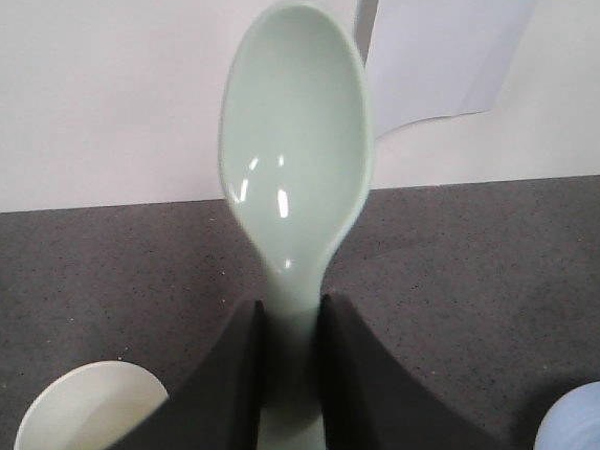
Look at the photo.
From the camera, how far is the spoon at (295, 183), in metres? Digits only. 0.122
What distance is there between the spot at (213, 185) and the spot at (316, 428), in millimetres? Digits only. 506
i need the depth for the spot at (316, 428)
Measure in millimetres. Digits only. 115
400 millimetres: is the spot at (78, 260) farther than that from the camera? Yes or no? yes
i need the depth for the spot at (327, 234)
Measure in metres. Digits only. 0.118
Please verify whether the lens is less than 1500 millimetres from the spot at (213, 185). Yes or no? yes
